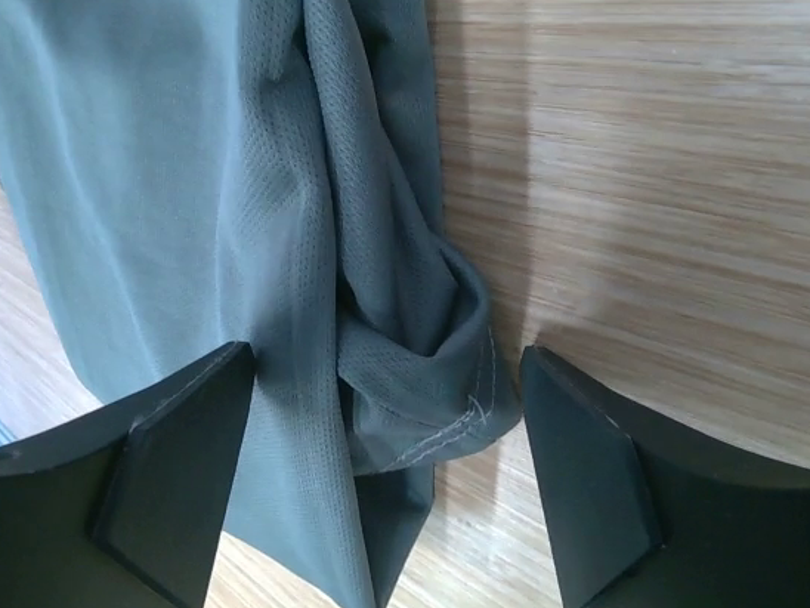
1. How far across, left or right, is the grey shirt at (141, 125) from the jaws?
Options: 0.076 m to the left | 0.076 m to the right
0.076 m to the left
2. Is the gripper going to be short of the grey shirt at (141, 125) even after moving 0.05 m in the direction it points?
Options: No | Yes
Yes
